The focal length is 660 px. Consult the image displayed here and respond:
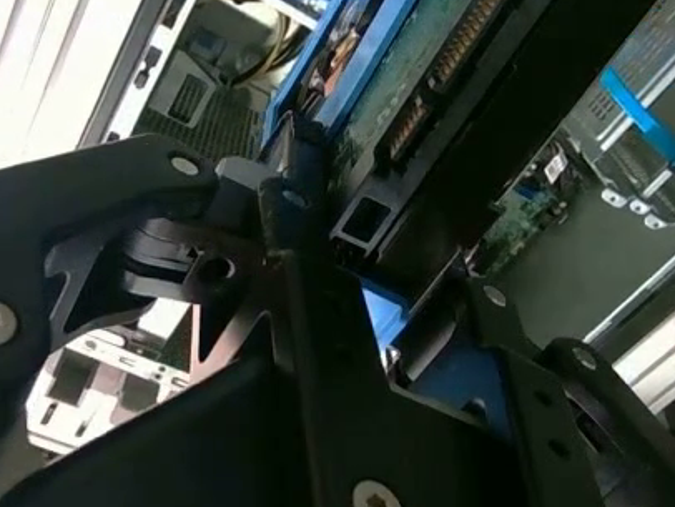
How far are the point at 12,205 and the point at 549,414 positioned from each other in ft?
0.25

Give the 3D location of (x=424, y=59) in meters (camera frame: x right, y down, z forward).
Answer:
(0.015, -0.034, 0.116)

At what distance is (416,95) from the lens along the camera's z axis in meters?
0.11

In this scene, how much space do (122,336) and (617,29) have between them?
384 mm

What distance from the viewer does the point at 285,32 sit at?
437 mm

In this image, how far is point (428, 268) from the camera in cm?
12.9

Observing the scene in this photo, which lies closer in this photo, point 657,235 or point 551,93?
point 551,93

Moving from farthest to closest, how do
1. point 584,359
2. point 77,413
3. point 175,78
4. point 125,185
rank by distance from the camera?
point 77,413 → point 175,78 → point 584,359 → point 125,185

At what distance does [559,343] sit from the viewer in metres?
0.12

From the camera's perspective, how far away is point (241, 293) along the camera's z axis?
11.1cm

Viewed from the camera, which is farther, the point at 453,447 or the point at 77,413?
the point at 77,413

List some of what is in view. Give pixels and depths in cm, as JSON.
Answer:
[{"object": "disk", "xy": [453, 25], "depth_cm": 11.0}]

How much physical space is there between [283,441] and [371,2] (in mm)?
124

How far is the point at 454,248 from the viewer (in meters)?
0.13

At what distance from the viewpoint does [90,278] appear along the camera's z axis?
99 mm

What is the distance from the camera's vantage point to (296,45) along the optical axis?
464mm

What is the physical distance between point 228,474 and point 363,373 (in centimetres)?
2.1

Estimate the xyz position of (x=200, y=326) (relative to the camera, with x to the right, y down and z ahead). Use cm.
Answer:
(-2.2, 1.2, 10.7)
